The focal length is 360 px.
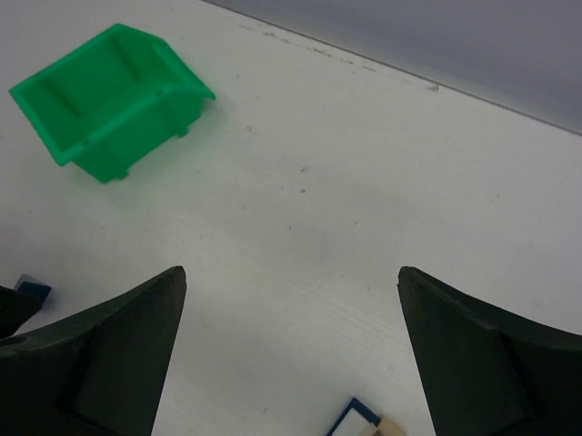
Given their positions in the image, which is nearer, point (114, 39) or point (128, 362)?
point (128, 362)

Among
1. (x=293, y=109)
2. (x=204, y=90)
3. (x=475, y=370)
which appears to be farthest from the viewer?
(x=293, y=109)

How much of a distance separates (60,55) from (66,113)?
0.134 meters

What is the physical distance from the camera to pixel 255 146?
43.6 cm

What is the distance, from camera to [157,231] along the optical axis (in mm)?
408

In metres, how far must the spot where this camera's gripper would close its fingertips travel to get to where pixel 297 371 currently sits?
0.238

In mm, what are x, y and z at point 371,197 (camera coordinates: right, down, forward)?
(83, -30, 406)

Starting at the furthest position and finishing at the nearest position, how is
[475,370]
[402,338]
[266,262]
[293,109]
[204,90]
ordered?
[293,109] > [204,90] > [266,262] > [402,338] > [475,370]

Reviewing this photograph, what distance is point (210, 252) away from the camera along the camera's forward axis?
39.5 cm

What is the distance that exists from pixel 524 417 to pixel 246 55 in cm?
50.7

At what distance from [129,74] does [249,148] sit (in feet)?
0.651

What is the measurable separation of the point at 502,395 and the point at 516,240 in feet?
1.185

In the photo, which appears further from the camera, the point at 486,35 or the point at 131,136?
the point at 486,35

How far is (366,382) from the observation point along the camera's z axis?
0.345m

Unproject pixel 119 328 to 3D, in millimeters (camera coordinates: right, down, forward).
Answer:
(-46, 27, 92)

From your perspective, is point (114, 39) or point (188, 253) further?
point (114, 39)

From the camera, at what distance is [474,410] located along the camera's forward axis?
88mm

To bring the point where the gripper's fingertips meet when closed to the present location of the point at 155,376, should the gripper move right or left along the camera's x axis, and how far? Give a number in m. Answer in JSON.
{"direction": "left", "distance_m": 0.045}

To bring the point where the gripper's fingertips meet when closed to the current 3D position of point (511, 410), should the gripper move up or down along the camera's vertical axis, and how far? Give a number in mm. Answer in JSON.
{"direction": "down", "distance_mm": 21}

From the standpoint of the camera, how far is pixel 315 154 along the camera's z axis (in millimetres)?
428

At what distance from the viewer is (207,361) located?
0.358 metres

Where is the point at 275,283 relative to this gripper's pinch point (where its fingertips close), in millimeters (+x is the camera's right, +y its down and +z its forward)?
(-23, 46, 231)

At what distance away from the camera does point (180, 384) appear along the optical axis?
352 millimetres

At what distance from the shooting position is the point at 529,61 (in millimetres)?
430

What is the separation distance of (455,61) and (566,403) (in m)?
0.502

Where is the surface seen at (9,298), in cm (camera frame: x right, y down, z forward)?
(-25.2, 6.5, 30.9)

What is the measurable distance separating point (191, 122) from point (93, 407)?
16.46 inches
